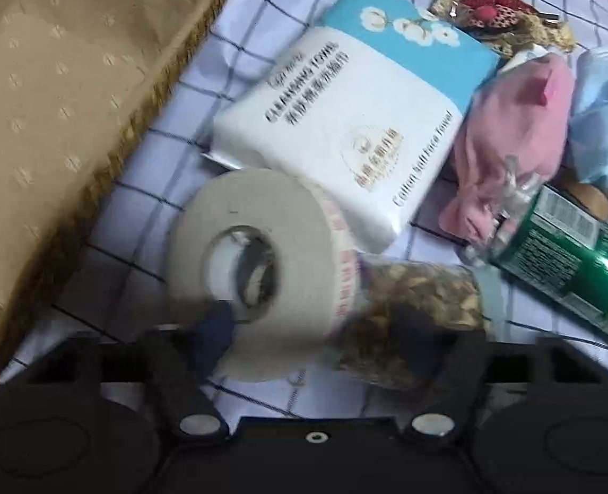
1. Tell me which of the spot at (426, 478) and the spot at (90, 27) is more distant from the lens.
spot at (90, 27)
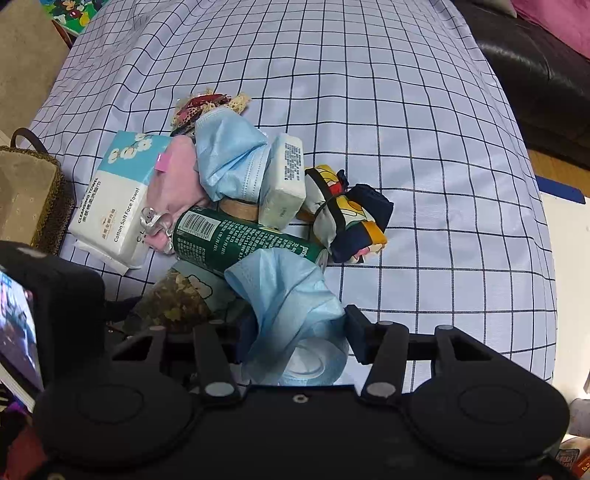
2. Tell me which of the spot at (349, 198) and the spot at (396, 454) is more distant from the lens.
spot at (349, 198)
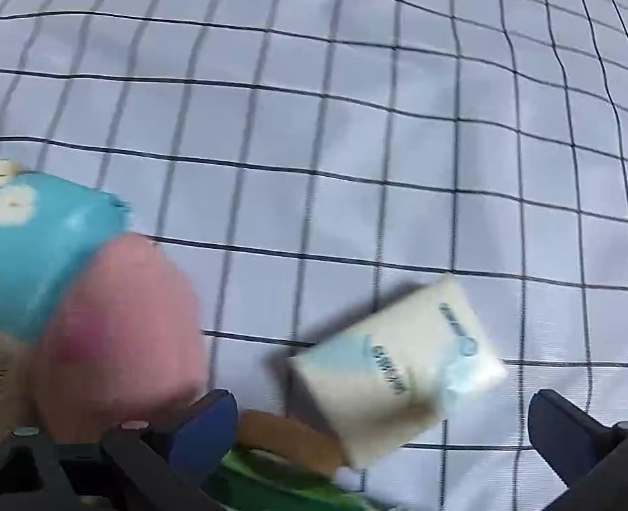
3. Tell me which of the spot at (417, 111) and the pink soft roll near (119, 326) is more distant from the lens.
spot at (417, 111)
